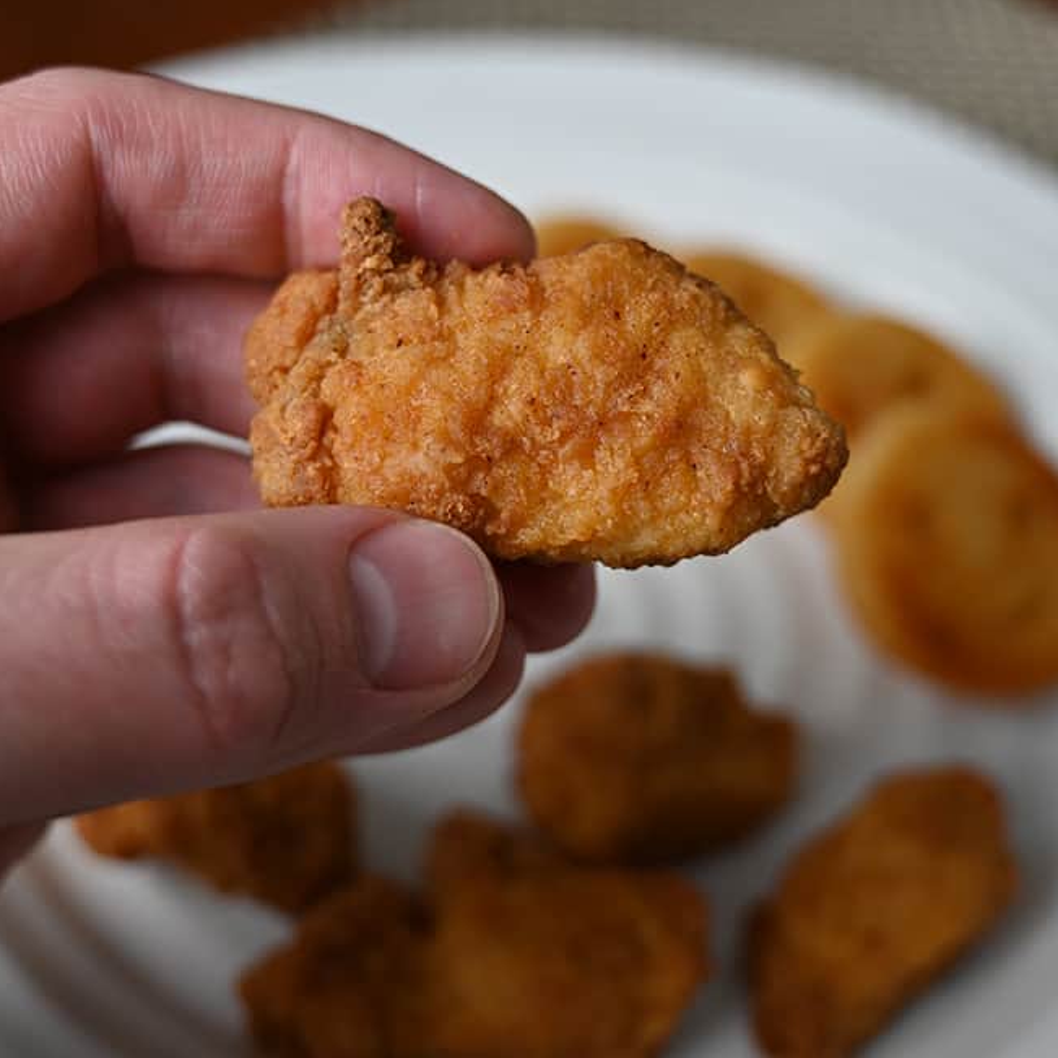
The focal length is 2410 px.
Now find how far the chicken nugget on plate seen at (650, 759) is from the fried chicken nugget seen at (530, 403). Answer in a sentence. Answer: The direct distance between the fried chicken nugget seen at (530, 403) and the chicken nugget on plate seen at (650, 759) works out to 10.2 cm.
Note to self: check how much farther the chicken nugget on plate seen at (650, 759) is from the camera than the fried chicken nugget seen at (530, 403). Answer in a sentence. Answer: The chicken nugget on plate seen at (650, 759) is farther from the camera than the fried chicken nugget seen at (530, 403) by 8.8 cm.
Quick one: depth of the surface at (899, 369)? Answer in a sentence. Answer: Looking through the camera, the surface at (899, 369) is about 38.7 cm away.
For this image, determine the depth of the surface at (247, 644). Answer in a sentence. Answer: Along the camera's viewing axis, the surface at (247, 644) is 22.3 cm out.
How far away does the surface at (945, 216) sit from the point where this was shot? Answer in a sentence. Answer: Along the camera's viewing axis, the surface at (945, 216) is 41.6 cm out.
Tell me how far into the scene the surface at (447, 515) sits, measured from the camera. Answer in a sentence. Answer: Relative to the camera, the surface at (447, 515) sits at a depth of 24.2 cm.
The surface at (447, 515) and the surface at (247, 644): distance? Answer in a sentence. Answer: Between the surface at (447, 515) and the surface at (247, 644), the distance is 2.9 cm.
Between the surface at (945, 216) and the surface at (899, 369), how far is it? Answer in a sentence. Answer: Going straight from the surface at (899, 369) to the surface at (945, 216) covers 4.1 cm.
